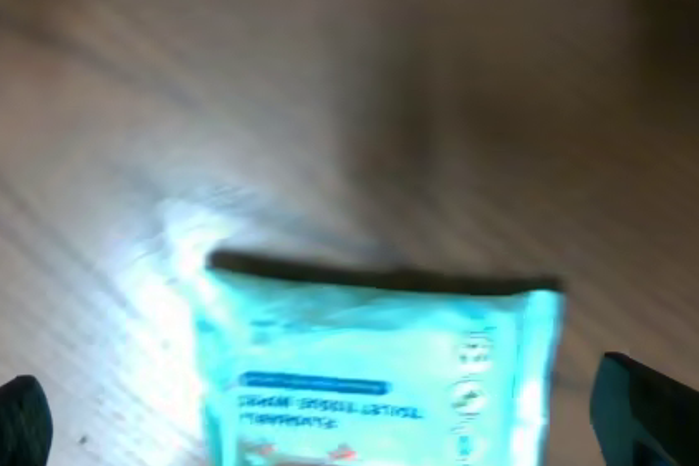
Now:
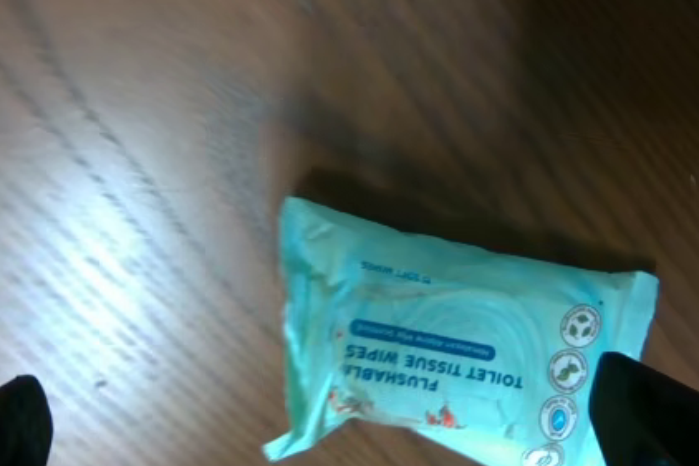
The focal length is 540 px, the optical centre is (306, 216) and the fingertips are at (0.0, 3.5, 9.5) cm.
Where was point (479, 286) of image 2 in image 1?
[362, 327]
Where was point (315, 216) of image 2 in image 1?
[214, 281]
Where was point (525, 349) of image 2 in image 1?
[419, 380]
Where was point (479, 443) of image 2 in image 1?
out of view
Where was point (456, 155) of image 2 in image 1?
[342, 206]
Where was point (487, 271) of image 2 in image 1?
[370, 311]
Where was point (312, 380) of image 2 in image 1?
[220, 429]
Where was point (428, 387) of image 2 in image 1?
[323, 425]
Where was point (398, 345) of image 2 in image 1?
[289, 390]
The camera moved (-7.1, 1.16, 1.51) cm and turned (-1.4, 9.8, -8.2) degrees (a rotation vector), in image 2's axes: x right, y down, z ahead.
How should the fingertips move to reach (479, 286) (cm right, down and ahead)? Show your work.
Same point in image 1: (362, 327)
Lens distortion: small
Corrected for the turn = (362, 327) rotated by (1.4, -9.8, 8.2) degrees = (254, 313)
Disparity in x = 254 - 479 = -225 px
Pixels from centre = 254 - 306 = -52 px
Depth = (focal length × move right - pixels from centre × move ahead) / disparity = (540 × (-7.1) - (-52) × 1.51) / (-225) = (-3834 - (-78.52)) / (-225) = -3755.48 / (-225) = 16.7 cm
Right of the camera = (x - centre x) × depth / focal length = (479 - 306) × 16.7 / 540 = 5.4 cm
Down from the camera = (y - centre y) × depth / focal length = (286 - 216) × 16.7 / 540 = 2.2 cm
From the fingertips = (right, down, depth) - fingertips = (5.4, 2.2, 16.7) - (0.0, 3.5, 9.5) = (5.4, -1.3, 7.2) cm
Would closing now pinch that exact spot? no
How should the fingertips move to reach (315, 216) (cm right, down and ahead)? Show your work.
Same point in image 1: (214, 281)
Lens distortion: small
Corrected for the turn = (214, 281) rotated by (1.4, -9.8, 8.2) degrees = (108, 249)
Disparity in x = 108 - 315 = -207 px
Pixels from centre = 108 - 306 = -198 px
Depth = (focal length × move right - pixels from centre × move ahead) / disparity = (540 × (-7.1) - (-198) × 1.51) / (-207) = (-3834 - (-298.98)) / (-207) = -3535.02 / (-207) = 17.1 cm
Right of the camera = (x - centre x) × depth / focal length = (315 - 306) × 17.1 / 540 = 0.3 cm
Down from the camera = (y - centre y) × depth / focal length = (216 - 216) × 17.1 / 540 = 0.0 cm
From the fingertips = (right, down, depth) - fingertips = (0.3, 0.0, 17.1) - (0.0, 3.5, 9.5) = (0.3, -3.5, 7.6) cm
Would closing now pinch that exact spot? no
